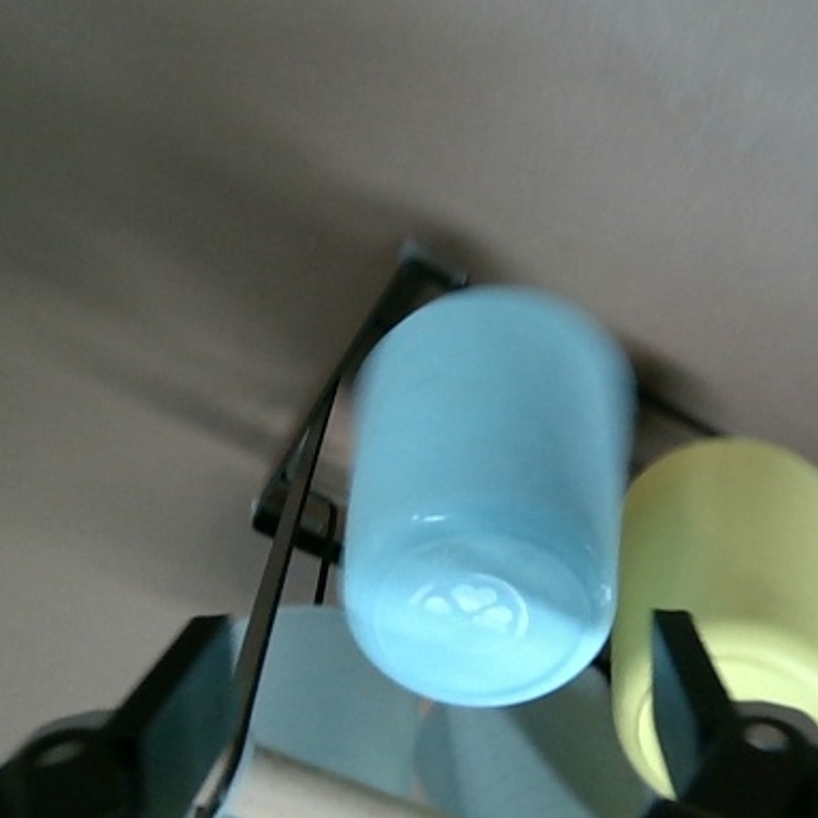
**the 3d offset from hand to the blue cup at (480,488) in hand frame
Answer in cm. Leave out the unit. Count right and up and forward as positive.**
[0.7, 2.6, 1.5]

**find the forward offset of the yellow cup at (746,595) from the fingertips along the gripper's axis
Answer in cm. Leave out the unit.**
5.4

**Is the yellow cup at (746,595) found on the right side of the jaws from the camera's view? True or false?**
True.

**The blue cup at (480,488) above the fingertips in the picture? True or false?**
True.

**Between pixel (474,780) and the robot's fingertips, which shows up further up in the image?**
The robot's fingertips.

